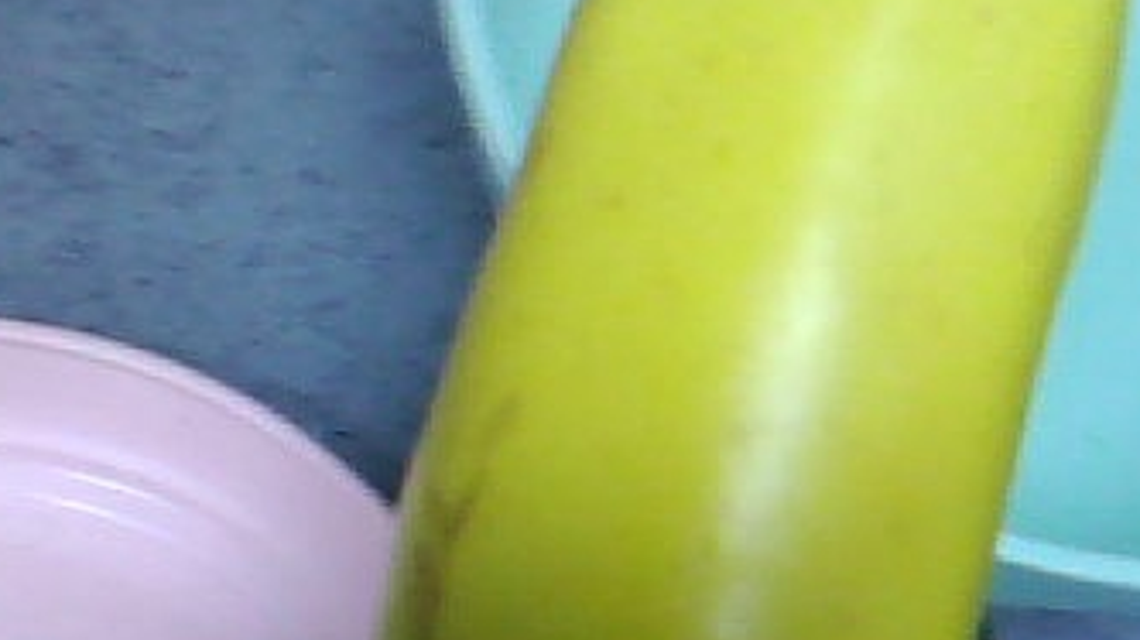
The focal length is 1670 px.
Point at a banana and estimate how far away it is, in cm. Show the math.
Location: (771, 515)
Endpoints: (422, 450), (989, 563)
Size in the image = √((989 − 422)² + (563 − 450)²) = 578 px
Real size ≈ 3.6 cm
Depth = focal length × real size / size in the image = 1670 × 3.6 / 578 = 10.4 cm
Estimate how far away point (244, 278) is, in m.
0.296
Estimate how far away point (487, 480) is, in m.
0.099
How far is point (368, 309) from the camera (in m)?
0.297
